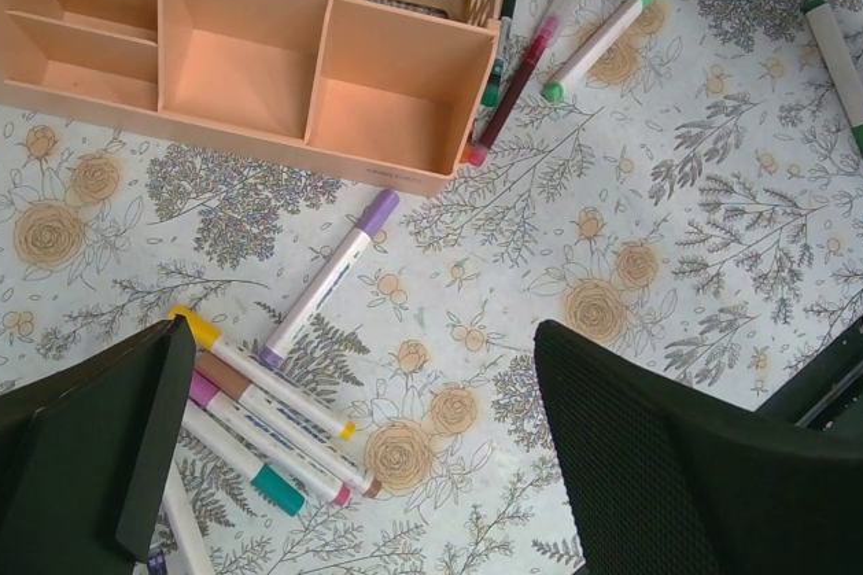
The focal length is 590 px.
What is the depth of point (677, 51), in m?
0.394
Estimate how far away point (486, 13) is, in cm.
30.7
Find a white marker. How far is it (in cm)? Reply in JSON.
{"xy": [206, 395], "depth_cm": 32.2}
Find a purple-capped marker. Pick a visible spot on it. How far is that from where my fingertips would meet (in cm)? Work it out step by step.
Where the fingertips would meet: at (360, 326), depth ≈ 14.9 cm
Purple-capped marker: at (356, 242), depth ≈ 34.2 cm
Forward = object depth − fingertip depth = 34.2 − 14.9 = 19.3 cm
Right of the fingertips ≈ -0.5 cm
Down from the fingertips ≈ -2.4 cm
Total distance = √(forward² + right² + down²) = √(19.3² + (-0.5)² + (-2.4)²) = 19.5 cm
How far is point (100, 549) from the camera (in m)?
0.098
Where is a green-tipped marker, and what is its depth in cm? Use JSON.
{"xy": [619, 22], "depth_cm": 38.1}
